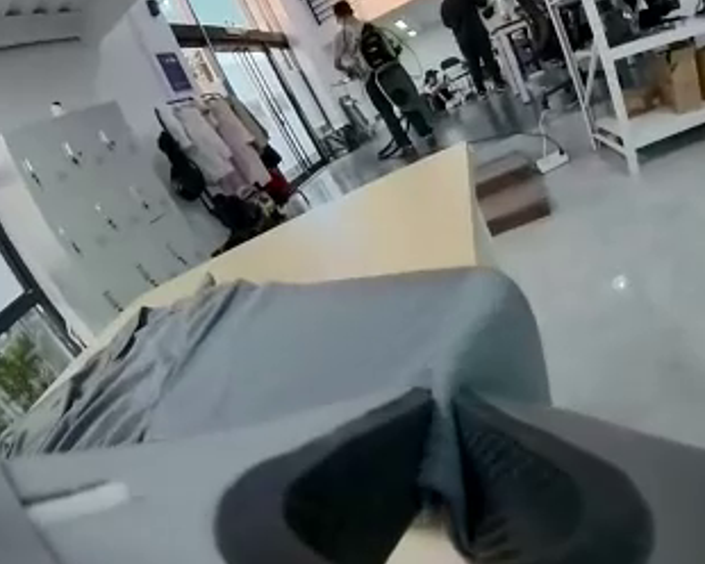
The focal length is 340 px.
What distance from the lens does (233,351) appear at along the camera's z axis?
0.991 ft

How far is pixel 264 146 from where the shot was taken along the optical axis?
141.33 inches

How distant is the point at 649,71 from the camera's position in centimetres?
127.1

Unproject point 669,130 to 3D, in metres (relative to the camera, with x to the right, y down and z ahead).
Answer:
(1.624, -0.757, 1.174)

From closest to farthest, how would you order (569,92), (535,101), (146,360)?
(146,360) < (569,92) < (535,101)

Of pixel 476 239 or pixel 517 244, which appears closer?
pixel 476 239

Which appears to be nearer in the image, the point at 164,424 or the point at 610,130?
the point at 164,424

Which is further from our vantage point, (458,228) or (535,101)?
(535,101)

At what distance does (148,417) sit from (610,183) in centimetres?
198.8

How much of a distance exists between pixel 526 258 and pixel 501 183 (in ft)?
2.21

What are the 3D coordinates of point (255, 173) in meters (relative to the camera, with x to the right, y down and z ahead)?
(-1.021, -1.072, 3.469)

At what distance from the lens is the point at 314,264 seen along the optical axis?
1.291ft

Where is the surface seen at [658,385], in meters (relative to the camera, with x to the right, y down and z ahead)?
(0.775, 0.314, 0.673)

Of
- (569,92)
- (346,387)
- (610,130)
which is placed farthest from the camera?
(569,92)

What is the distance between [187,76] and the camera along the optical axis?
11.011 ft

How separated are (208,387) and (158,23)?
176.85 inches

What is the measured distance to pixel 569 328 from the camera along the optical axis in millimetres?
1001

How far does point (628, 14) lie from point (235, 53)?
5.28 metres

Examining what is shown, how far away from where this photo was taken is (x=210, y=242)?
125.76 inches

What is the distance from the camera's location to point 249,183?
345.4 centimetres

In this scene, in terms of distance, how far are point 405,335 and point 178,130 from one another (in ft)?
11.09

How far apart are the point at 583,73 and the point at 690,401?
2.11 meters

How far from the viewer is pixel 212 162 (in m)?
3.00
